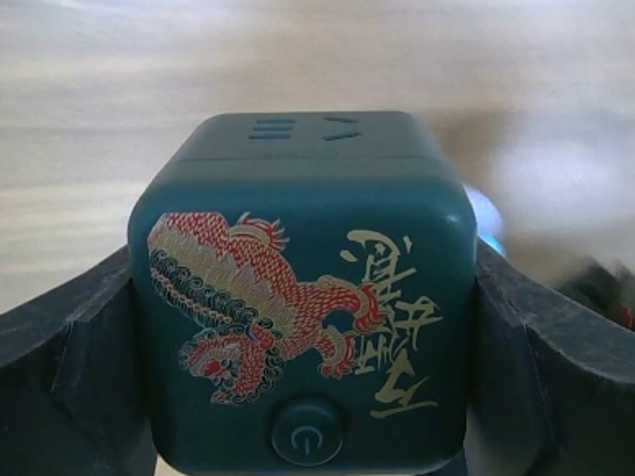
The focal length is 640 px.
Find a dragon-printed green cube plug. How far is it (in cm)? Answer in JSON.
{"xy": [305, 242], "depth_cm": 9.6}
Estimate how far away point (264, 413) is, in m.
0.104
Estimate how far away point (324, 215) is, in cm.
9.6
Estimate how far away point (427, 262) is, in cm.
9.8
